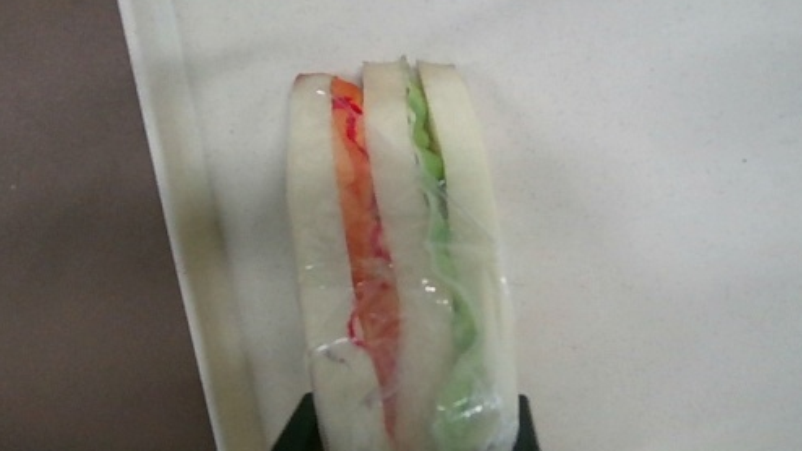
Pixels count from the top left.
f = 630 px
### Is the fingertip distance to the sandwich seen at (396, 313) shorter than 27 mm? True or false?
false

